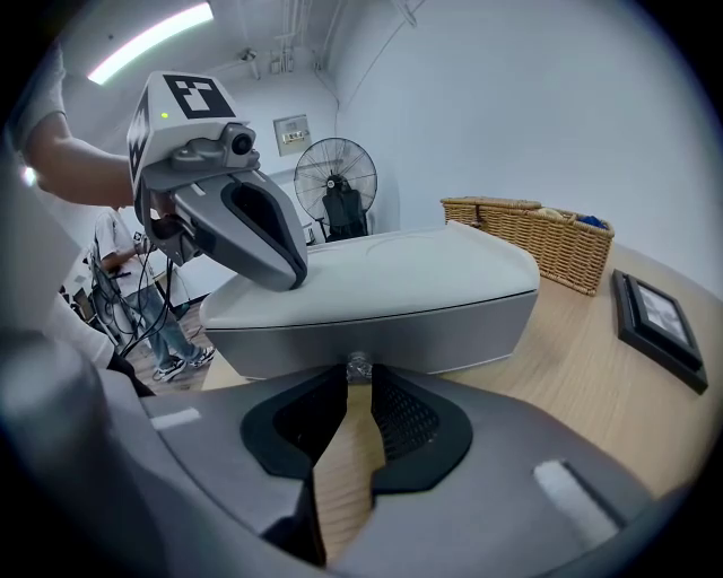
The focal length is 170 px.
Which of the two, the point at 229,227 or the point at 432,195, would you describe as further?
the point at 432,195

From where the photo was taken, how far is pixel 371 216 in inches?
80.10

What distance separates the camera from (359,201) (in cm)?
167.5

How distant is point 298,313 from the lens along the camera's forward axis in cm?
9.6

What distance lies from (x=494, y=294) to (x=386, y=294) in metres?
0.063

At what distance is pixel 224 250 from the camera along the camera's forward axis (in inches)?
3.54

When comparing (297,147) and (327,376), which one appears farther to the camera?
(297,147)

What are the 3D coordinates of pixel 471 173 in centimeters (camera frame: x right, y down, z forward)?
(55.7, -56.4, 69.5)

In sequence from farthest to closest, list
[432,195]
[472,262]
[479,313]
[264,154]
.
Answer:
[264,154] > [432,195] > [472,262] > [479,313]

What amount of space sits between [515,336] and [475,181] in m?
0.938

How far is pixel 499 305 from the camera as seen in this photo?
0.280 feet

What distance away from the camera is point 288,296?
114mm

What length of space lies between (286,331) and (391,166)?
1627mm

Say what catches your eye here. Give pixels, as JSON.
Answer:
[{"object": "small drawer knob", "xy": [359, 365]}]

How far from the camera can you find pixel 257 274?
0.105m

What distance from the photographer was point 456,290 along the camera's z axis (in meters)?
0.090

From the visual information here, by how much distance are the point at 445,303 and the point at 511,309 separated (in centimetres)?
4.9

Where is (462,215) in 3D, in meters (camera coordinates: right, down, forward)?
(0.194, -0.133, 0.291)
